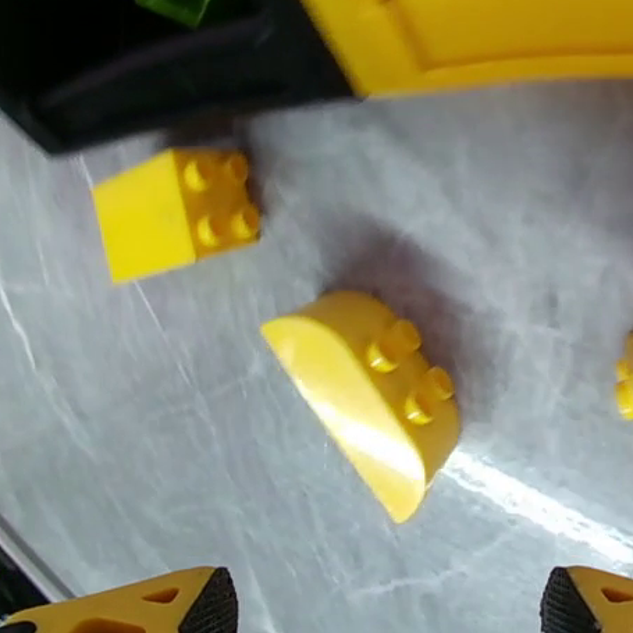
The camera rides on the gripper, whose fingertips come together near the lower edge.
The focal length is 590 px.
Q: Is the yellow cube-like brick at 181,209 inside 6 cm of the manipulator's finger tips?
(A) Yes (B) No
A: B
